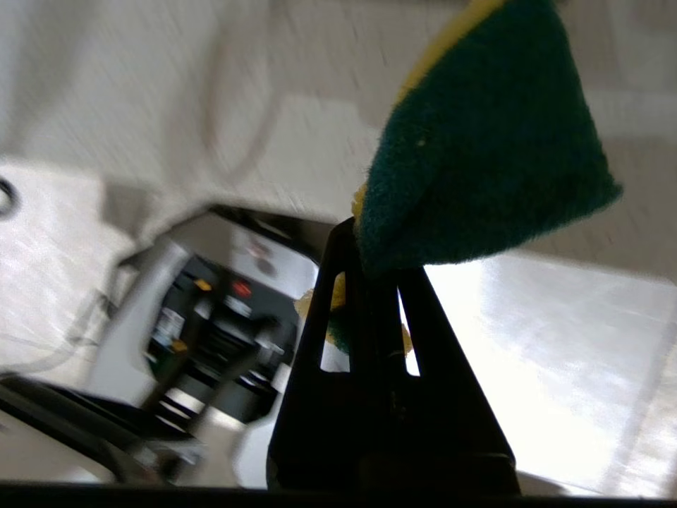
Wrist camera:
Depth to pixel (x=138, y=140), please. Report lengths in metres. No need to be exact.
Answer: 0.23 m.
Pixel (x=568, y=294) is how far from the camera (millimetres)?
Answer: 1085 mm.
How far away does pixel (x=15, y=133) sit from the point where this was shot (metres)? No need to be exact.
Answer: 0.24 m.
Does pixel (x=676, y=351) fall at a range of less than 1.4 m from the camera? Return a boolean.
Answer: True
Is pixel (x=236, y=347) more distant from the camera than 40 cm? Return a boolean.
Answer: True
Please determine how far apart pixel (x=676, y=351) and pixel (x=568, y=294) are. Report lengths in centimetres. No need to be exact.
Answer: 27 cm.
